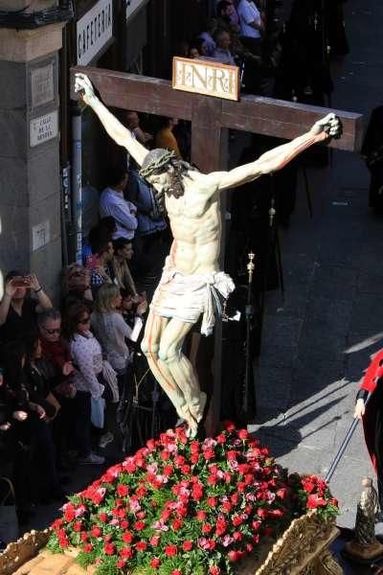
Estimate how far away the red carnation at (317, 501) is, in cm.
1105.5
